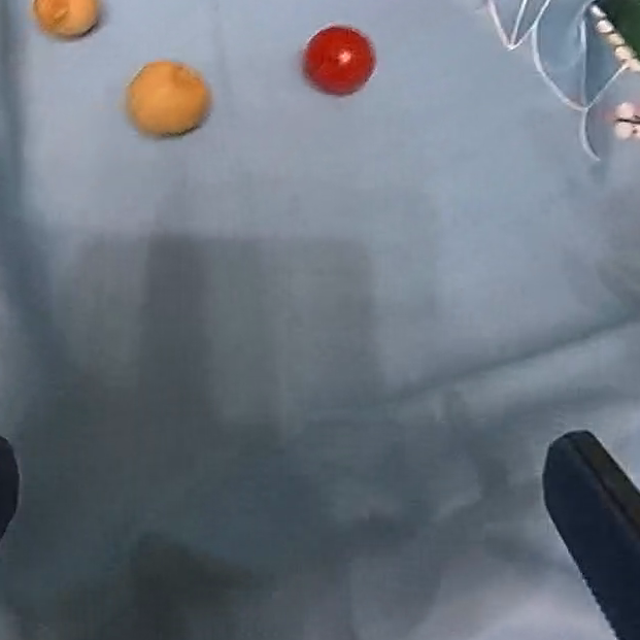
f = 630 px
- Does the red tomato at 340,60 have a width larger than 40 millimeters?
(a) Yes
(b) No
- (b)
